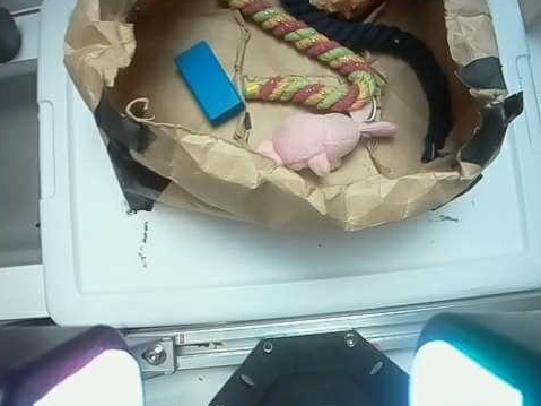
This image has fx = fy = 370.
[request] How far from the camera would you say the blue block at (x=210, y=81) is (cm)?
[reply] It's roughly 29.1 cm from the lens.
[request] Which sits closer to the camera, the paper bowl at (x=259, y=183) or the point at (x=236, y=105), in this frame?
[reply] The paper bowl at (x=259, y=183) is closer.
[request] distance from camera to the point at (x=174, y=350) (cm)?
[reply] Roughly 28.0 cm from the viewpoint.
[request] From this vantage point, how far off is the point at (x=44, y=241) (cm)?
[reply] Somewhere near 29.0 cm.
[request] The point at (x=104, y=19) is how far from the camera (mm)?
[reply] Approximately 206 mm.
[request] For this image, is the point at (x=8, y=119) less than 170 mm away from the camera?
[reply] no
